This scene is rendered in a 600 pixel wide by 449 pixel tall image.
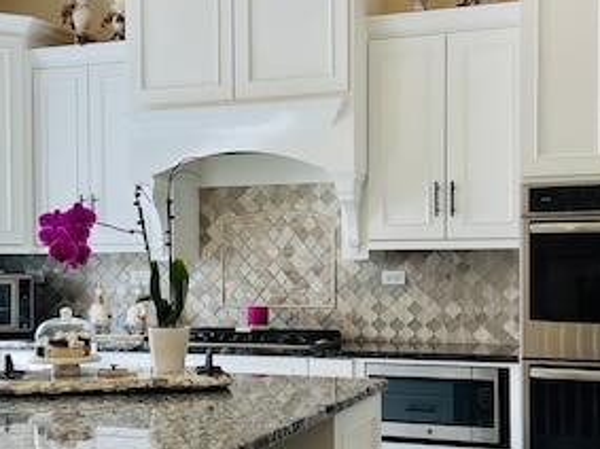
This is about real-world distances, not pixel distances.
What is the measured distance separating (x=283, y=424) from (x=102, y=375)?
2.35 feet

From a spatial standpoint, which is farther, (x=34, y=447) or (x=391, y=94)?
(x=391, y=94)

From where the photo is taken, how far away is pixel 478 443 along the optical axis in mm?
3883

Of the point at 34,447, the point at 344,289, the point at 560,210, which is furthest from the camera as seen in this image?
the point at 344,289

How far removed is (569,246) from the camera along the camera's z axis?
3724 millimetres

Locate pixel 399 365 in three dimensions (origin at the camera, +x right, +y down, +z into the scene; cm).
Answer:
(41, 59, 402)

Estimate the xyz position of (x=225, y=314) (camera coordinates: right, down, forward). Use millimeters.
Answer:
(-379, 461, 4902)

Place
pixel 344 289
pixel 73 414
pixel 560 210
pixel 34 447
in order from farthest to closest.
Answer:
pixel 344 289
pixel 560 210
pixel 73 414
pixel 34 447

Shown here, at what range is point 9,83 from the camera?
489 centimetres

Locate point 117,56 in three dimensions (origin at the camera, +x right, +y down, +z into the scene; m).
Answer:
(-0.91, -0.84, 4.84)

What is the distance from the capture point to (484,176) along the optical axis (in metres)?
4.13

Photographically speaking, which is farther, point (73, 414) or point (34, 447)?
point (73, 414)

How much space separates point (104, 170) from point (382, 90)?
148 cm

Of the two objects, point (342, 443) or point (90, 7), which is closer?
point (342, 443)

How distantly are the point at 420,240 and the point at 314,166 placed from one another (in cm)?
60

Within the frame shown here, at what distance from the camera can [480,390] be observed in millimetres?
3888

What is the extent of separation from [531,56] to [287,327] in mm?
1753

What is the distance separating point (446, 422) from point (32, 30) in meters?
2.84

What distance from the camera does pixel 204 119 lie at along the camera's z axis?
439 centimetres

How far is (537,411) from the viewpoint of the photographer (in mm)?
3748

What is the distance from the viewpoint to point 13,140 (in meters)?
4.89

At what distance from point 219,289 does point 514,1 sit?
1.96 m

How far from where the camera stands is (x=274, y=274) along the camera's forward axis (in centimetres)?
483
